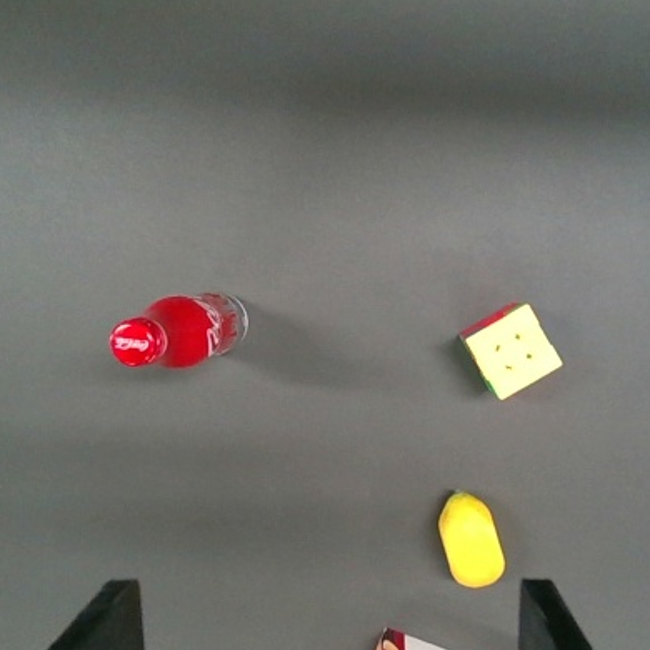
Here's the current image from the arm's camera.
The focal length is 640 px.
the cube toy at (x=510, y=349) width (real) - 5.7 cm
